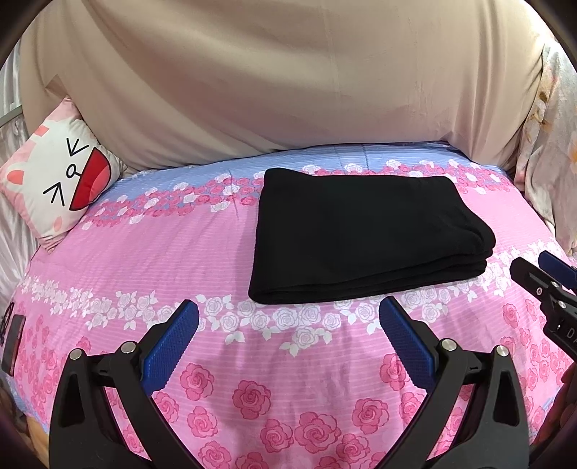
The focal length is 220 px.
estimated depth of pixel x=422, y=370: 6.1cm
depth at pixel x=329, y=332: 20.0cm
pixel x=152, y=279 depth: 26.4cm
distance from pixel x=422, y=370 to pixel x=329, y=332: 14.6cm
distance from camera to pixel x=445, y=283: 21.7cm
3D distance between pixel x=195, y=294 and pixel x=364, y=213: 22.5cm
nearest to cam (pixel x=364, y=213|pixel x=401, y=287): pixel x=401, y=287
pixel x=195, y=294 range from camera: 24.7cm
